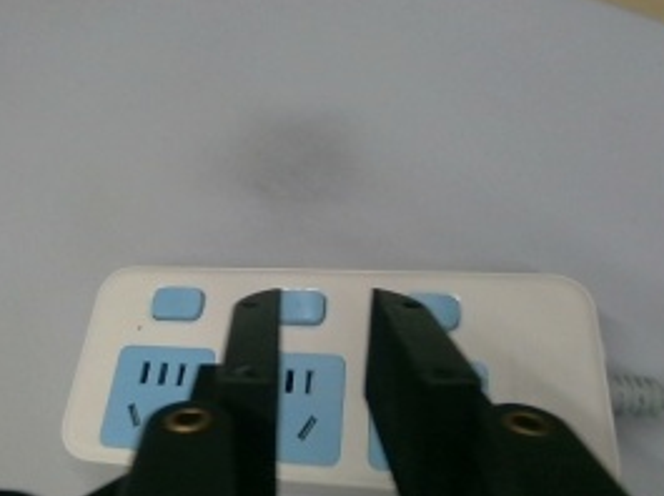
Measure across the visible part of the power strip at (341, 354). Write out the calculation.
Physical size ≈ 6.8 cm
Edges: (340, 484), (343, 271)
Apparent size = √((343 − 340)² + (484 − 271)²) = 213 px
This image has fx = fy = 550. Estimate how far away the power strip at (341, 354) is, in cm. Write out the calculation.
Distance = focal length × physical size / apparent size = 550 × 6.8 / 213 = 17.6 cm
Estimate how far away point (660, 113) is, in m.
0.219
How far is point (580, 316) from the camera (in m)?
0.163
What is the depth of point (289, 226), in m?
0.229
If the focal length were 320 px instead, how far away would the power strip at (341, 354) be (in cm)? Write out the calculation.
Distance = focal length × physical size / apparent size = 320 × 6.8 / 213 = 10.2 cm
